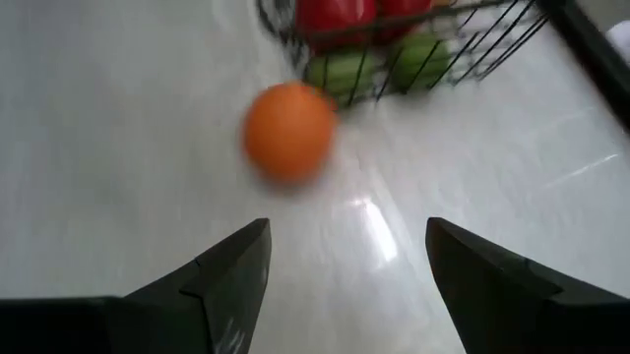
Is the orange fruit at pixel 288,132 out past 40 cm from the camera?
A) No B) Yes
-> A)
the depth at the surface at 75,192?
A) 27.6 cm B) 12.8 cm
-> A)
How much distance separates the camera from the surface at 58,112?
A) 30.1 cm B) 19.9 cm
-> A)
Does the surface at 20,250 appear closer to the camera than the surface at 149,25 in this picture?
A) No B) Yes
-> B)
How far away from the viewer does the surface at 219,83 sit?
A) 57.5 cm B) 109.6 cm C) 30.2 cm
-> C)
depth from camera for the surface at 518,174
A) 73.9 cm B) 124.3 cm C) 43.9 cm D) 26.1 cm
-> D)
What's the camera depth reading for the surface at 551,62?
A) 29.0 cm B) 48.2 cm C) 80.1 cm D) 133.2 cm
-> A)
